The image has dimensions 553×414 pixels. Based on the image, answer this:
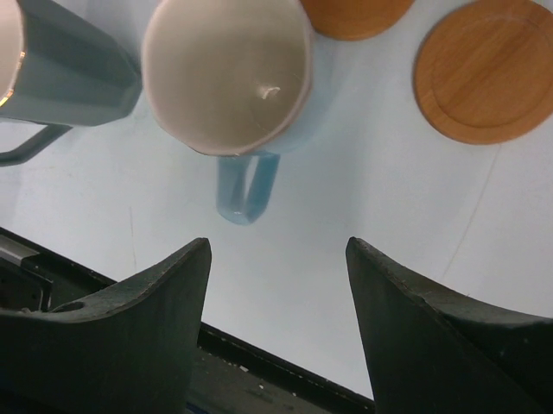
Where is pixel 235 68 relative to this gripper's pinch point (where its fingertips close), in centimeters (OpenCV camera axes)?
(-2.5, -9.8, 4.5)

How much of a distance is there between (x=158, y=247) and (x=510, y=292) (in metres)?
0.274

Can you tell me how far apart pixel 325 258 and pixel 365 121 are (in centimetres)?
10.5

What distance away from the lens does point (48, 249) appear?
0.336m

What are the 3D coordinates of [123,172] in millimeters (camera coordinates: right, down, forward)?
(-139, -32, 298)

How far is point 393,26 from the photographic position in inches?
8.94

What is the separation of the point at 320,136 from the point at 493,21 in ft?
0.418

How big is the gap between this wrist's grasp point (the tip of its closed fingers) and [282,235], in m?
0.116

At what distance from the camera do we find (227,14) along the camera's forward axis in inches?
6.34

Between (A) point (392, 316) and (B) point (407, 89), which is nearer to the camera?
(A) point (392, 316)

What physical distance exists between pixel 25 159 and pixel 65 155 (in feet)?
0.227

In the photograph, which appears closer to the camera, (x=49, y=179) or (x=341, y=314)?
(x=341, y=314)

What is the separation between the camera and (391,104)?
233 mm

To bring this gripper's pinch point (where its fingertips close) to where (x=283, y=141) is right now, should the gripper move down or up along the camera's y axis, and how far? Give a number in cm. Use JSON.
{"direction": "up", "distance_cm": 5.1}

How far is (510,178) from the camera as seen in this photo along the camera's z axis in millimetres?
220

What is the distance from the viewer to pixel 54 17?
0.195 metres

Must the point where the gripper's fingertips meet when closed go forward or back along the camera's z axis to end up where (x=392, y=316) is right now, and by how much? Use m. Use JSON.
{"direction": "back", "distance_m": 0.059}

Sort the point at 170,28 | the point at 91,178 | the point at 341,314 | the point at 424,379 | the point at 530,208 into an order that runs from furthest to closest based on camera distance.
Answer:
the point at 91,178, the point at 341,314, the point at 530,208, the point at 170,28, the point at 424,379

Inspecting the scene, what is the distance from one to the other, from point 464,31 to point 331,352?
0.805ft

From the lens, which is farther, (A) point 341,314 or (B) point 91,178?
(B) point 91,178

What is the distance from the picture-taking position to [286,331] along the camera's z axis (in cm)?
27.5

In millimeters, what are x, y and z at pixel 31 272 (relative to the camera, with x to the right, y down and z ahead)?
(-252, 64, 338)

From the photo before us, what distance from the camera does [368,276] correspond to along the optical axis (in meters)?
0.115

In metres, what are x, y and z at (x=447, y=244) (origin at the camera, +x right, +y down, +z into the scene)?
(0.117, 0.025, 0.235)

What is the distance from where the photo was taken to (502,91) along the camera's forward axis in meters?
0.211

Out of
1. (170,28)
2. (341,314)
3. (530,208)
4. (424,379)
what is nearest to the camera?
(424,379)

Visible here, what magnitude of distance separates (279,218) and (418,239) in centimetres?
10.3
